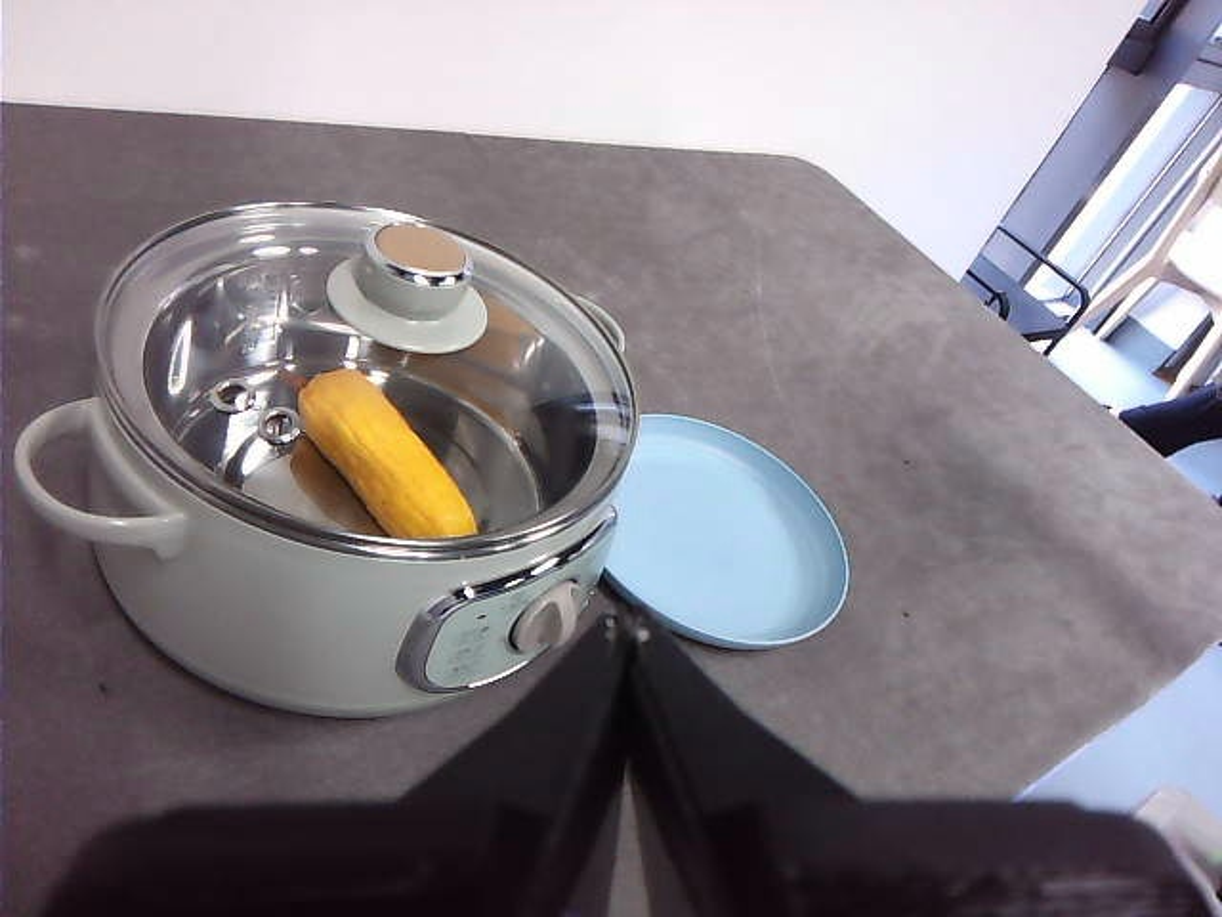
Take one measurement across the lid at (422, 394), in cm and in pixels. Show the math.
Actual size ≈ 23.5 cm
Endpoints: (98, 313), (631, 447)
Apparent size = √((631 − 98)² + (447 − 313)²) = 550 px
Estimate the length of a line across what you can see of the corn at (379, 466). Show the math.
Actual size ≈ 3.9 cm
Endpoints: (354, 487), (416, 436)
Apparent size = √((416 − 354)² + (487 − 436)²) = 80 px
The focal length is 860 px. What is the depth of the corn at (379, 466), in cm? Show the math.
Depth = focal length × actual size / apparent size = 860 × 3.9 / 80 = 41.9 cm
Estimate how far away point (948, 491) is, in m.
0.735
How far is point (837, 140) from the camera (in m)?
1.255
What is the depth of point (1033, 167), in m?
1.600
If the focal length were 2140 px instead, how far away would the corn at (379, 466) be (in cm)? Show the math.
Depth = focal length × actual size / apparent size = 2140 × 3.9 / 80 = 104.3 cm
